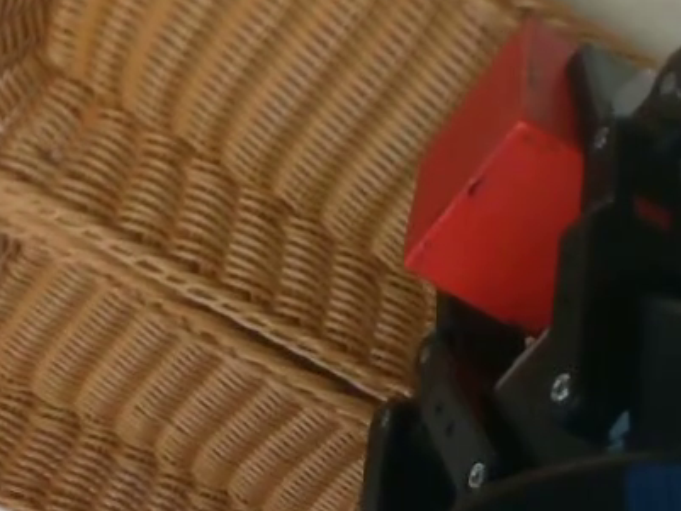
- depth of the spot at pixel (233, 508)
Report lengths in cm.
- 60.4 cm.
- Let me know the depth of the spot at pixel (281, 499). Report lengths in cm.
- About 59.6 cm.
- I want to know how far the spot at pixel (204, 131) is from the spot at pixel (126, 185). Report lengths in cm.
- Looks like 4.0 cm.
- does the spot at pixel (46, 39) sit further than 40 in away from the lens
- nope
